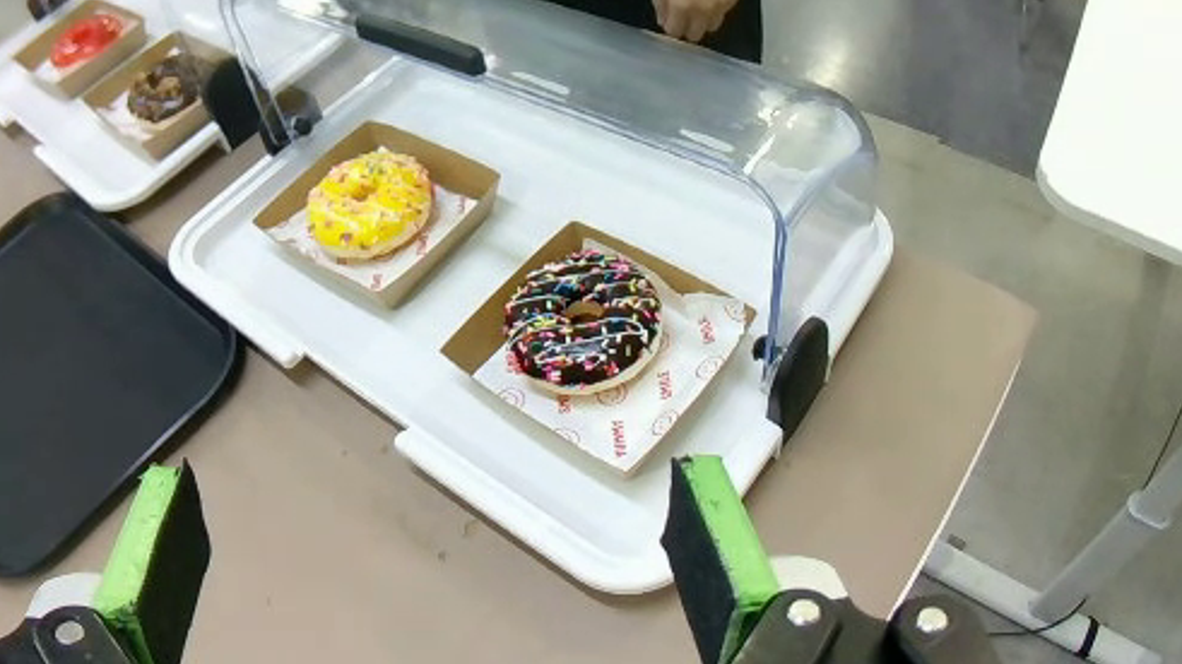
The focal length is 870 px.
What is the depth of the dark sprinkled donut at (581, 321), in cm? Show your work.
Actual span ≈ 9.3 cm
Opposite edges: (509, 352), (655, 291)
Span in the image = sqrt((655 - 509)^2 + (352 - 291)^2) = 158 px
Distance = focal length * actual span / span in the image = 870 * 9.3 / 158 = 51.2 cm
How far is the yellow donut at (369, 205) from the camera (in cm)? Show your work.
Actual span ≈ 9.1 cm
Opposite edges: (312, 228), (429, 184)
Span in the image = sqrt((429 - 312)^2 + (228 - 184)^2) = 125 px
Distance = focal length * actual span / span in the image = 870 * 9.1 / 125 = 63.3 cm
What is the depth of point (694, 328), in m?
0.505
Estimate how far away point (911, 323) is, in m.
0.497
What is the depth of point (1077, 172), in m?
0.553
